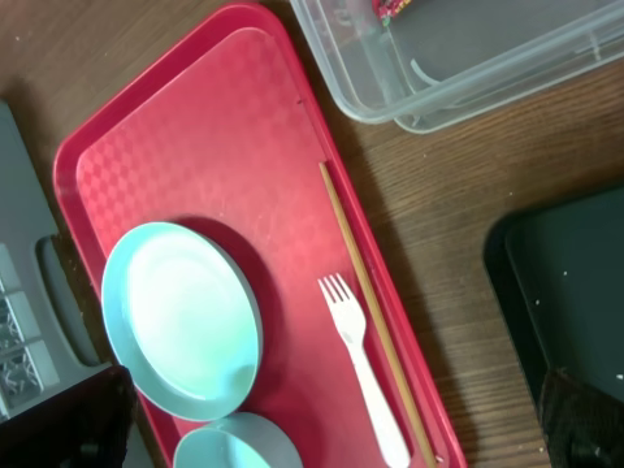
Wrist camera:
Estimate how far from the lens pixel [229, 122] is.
13.5 inches
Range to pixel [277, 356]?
14.1 inches
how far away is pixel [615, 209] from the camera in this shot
8.9 inches
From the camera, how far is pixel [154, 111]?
14.9 inches
